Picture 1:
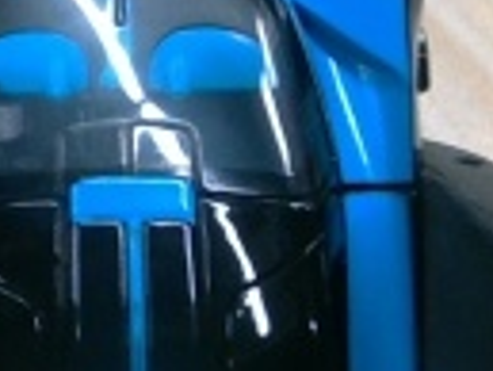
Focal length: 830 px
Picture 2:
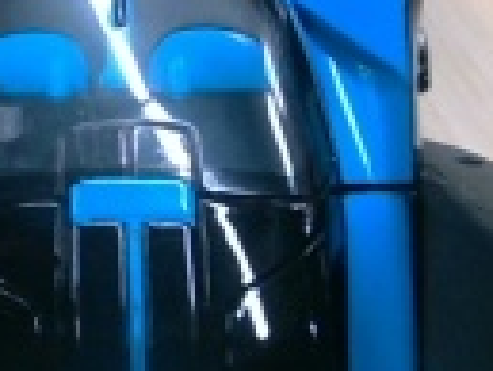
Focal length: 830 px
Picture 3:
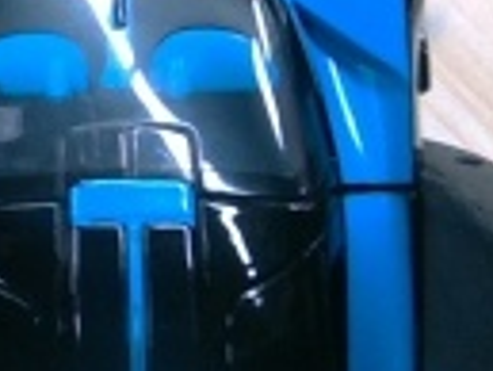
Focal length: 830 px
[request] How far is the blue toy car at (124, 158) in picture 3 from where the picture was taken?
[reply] around 0.072 m
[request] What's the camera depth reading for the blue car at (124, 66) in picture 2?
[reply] around 0.076 m
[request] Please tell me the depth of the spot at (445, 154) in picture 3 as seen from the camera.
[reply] around 0.093 m
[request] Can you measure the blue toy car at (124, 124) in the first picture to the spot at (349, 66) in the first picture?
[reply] around 0.022 m
